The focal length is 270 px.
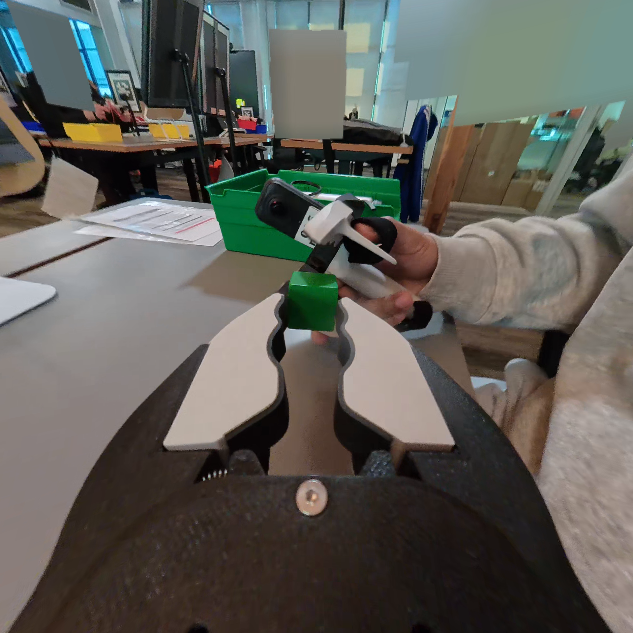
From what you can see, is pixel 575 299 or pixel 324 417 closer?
pixel 324 417

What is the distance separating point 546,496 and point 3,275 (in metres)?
0.64

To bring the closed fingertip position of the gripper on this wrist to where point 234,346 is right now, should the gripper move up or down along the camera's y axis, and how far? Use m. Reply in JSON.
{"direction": "down", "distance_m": 0.020}

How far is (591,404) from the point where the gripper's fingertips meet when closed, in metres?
0.23

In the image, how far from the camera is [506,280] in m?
0.28

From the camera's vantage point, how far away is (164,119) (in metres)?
2.17

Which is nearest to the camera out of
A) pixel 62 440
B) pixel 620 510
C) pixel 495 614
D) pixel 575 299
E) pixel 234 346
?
pixel 495 614

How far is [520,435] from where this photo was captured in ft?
0.75

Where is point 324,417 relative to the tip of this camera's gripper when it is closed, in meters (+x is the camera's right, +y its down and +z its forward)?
(0.008, 0.089, 0.065)

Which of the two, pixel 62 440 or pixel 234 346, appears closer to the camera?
pixel 234 346

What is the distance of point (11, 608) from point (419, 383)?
212 mm

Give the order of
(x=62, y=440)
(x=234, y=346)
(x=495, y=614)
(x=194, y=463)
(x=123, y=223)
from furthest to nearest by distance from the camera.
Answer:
(x=123, y=223) > (x=62, y=440) > (x=234, y=346) > (x=194, y=463) > (x=495, y=614)

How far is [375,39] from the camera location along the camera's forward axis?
16.119 feet

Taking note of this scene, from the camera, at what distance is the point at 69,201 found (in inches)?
81.43

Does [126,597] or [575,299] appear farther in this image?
[575,299]

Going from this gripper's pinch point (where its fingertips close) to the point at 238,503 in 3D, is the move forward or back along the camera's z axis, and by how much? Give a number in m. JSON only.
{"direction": "back", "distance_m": 0.095}

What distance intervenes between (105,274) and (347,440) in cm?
44.8

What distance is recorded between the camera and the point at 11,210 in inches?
113.74

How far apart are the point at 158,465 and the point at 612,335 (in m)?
0.29

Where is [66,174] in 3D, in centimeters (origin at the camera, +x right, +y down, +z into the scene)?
(-187.9, -106.7, 199.2)

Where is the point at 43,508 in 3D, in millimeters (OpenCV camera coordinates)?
(-159, 112, 155)

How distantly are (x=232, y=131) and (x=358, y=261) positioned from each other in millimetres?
1404

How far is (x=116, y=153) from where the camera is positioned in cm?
197.8

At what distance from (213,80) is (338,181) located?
1.06 metres

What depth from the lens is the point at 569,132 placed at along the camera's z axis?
11.393 feet

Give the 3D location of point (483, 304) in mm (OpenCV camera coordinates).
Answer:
(182, -13, 289)

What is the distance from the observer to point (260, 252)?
0.45 meters
